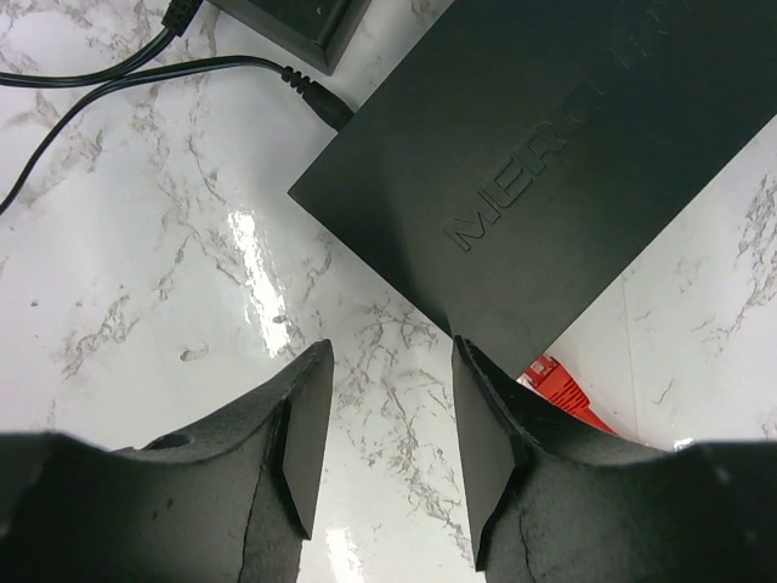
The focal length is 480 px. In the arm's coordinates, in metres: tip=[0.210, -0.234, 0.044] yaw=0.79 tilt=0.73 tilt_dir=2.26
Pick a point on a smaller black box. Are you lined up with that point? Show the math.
Smaller black box: pixel (313, 29)
Going straight down, the gripper lands at: (383, 328)
Offset right in the picture ≈ -0.021 m
Offset up in the picture ≈ 0.092 m
Picture right, in the arm's axes = (cos(yaw), sin(yaw)) = (cos(0.79), sin(0.79)) = (0.704, 0.710)
Picture up, in the arm's axes = (-sin(yaw), cos(yaw)) = (-0.710, 0.704)
Move = offset right × picture right + offset up × picture up = -0.021 × (0.704, 0.710) + 0.092 × (-0.710, 0.704) = (-0.080, 0.050) m
Target = tip + move = (0.210, -0.234) + (-0.080, 0.050) = (0.130, -0.184) m
Length of the move = √((-0.080)² + 0.050²) = 0.094 m
Lined up (within 0.02 m)? 0.094 ≥ 0.02, so no
